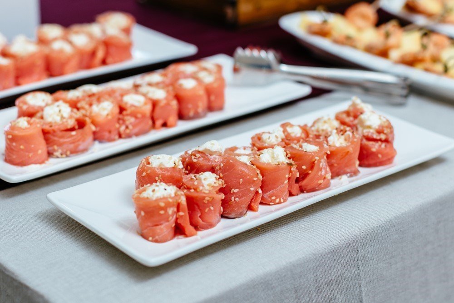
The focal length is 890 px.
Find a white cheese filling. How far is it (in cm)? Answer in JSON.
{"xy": [159, 191], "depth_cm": 66.1}
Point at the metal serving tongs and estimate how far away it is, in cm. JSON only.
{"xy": [316, 76], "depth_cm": 96.1}
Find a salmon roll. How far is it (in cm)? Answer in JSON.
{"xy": [239, 185], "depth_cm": 69.1}
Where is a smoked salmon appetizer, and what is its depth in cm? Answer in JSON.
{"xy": [161, 212], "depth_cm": 65.2}
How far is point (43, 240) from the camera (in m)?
0.685
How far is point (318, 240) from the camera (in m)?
0.687
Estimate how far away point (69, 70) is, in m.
0.965
